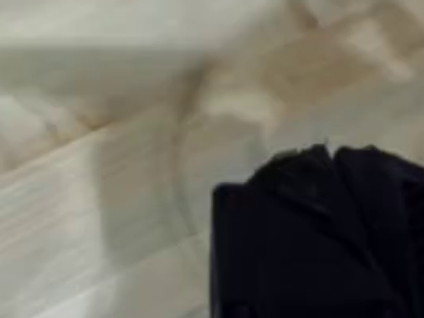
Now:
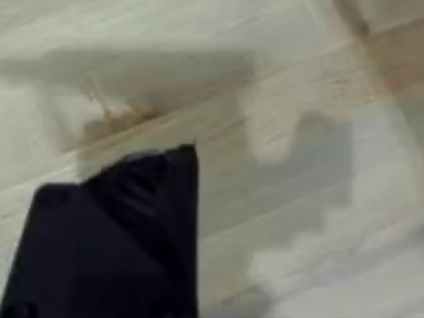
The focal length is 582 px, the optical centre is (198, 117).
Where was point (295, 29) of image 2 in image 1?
[241, 24]
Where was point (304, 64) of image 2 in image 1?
[254, 60]
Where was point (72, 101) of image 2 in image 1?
[10, 117]
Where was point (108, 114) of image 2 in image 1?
[50, 128]
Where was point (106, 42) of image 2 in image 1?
[42, 49]
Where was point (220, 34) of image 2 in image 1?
[163, 34]
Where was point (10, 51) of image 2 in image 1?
out of view
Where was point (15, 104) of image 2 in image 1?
out of view
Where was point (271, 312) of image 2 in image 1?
out of view
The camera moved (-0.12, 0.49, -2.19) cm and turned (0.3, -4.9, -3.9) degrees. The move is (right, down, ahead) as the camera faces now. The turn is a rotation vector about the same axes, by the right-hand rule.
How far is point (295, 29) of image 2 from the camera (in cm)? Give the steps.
In image 1: (241, 24)
Lens distortion: small
With the camera's turn undone = (241, 24) rotated by (-0.3, 4.9, 3.9) degrees = (298, 31)
Parallax in x = 298 - 295 = 3 px, too small to triangulate
Estimated depth ≈ 42.3 cm
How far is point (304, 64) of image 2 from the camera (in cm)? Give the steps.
In image 1: (254, 60)
Lens distortion: small
With the camera's turn undone = (254, 60) rotated by (-0.3, 4.9, 3.9) degrees = (308, 68)
Parallax in x = 308 - 304 = 4 px, too small to triangulate
Estimated depth ≈ 42.4 cm
